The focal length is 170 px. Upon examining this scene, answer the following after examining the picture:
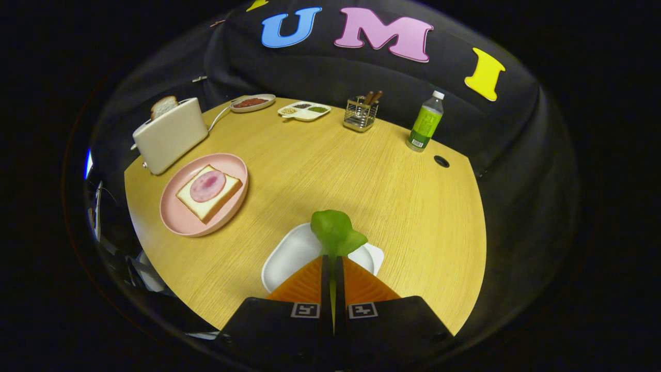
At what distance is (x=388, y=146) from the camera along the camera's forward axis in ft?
1.426

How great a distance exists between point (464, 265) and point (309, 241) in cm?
29.1

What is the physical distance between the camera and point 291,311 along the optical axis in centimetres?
6.0

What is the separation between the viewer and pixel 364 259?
219 millimetres

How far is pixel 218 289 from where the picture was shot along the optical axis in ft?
0.511

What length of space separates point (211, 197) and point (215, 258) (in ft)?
0.371

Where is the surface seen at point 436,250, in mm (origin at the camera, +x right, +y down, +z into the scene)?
(175, 116, 242)

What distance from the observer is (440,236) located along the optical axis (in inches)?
10.32

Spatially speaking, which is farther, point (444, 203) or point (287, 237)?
point (444, 203)

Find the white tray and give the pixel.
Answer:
(289, 256)

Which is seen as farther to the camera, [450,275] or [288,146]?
[288,146]

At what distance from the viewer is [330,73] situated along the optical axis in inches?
20.23

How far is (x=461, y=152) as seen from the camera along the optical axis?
0.569 metres

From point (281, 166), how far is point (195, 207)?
0.195 m

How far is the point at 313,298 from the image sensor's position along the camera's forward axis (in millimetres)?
80

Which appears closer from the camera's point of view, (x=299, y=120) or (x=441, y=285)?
(x=441, y=285)

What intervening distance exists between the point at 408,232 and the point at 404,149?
0.947ft

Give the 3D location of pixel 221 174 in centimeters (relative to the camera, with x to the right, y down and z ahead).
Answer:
(-20.8, -3.7, 25.6)
